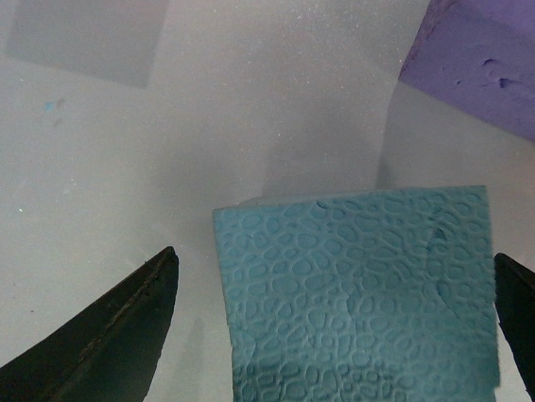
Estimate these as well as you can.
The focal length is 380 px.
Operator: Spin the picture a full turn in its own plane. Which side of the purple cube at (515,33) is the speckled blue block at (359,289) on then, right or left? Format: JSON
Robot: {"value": "left"}
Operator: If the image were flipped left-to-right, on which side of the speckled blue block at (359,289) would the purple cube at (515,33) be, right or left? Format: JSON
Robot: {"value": "left"}
